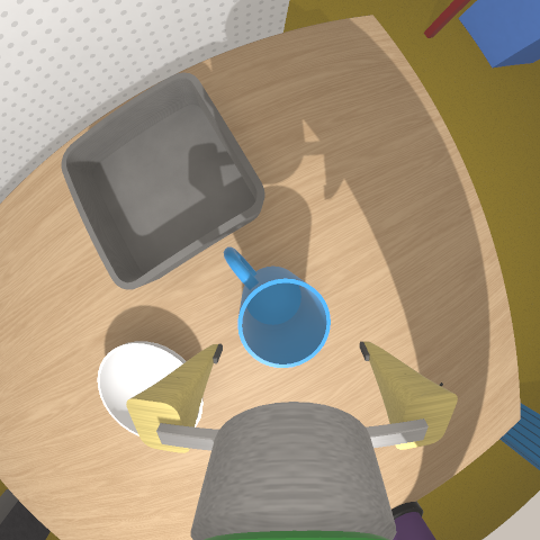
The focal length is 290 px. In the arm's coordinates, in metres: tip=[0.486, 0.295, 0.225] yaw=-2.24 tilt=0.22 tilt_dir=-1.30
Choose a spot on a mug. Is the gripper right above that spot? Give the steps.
Mug: pixel (279, 314)
Going straight down, the gripper lands at: (273, 302)
Gap right in the image ≈ 0.006 m
Gap up in the image ≈ -0.014 m
Image right, in the arm's axes = (cos(yaw), sin(yaw)) = (cos(-2.24), sin(-2.24)) = (-0.620, -0.784)
Image up, in the arm's axes = (-sin(yaw), cos(yaw)) = (0.784, -0.620)
Move = gap right × image right + gap up × image up = 0.006 × (-0.620, -0.784) + (-0.014) × (0.784, -0.620) = (-0.015, 0.004) m
Goal = tip + move = (0.486, 0.295) + (-0.015, 0.004) = (0.471, 0.299) m
Length of the move = √((-0.015)² + 0.004²) = 0.016 m
Lined up (within 0.02 m)? 0.016 < 0.02, so yes
